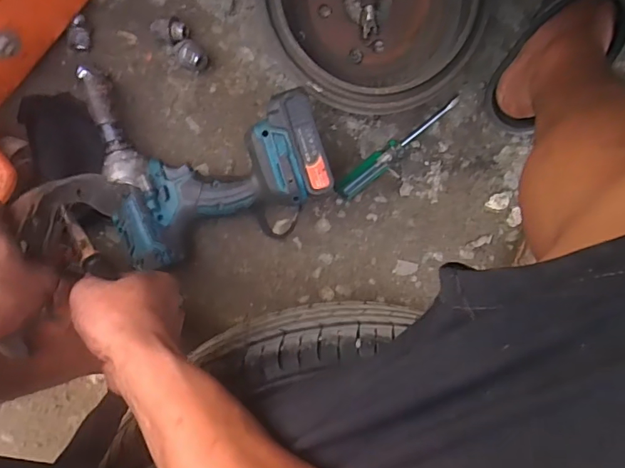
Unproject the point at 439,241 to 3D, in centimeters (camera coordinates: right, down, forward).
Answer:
(15.2, 0.9, 58.8)

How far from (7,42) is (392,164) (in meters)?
0.397

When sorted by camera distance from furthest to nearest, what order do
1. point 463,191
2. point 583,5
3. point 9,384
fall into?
point 463,191
point 583,5
point 9,384

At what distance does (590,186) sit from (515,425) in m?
0.128

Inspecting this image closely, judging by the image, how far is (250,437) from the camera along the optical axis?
268mm

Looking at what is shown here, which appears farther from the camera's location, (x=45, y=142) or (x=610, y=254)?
(x=45, y=142)

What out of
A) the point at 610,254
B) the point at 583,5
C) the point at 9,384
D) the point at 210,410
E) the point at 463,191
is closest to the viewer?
the point at 610,254

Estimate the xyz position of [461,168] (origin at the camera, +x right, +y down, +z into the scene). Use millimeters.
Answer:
(177, -78, 582)

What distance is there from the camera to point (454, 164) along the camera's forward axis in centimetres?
58.1

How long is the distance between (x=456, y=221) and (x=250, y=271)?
0.834 feet

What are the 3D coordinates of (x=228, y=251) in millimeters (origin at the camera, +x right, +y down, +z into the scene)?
(-97, 21, 563)

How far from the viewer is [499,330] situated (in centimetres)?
20.2

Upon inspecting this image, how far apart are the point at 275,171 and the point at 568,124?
10.35 inches

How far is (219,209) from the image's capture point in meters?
0.512

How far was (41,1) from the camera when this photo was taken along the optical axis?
0.436 meters

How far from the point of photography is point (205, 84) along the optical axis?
0.544m

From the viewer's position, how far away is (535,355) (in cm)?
18.7

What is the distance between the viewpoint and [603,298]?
17.5 centimetres

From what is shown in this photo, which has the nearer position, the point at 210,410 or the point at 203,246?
the point at 210,410

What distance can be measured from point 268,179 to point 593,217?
0.318m

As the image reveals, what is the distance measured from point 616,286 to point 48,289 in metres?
0.344

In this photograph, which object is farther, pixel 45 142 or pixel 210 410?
pixel 45 142

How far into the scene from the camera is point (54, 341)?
42.0cm
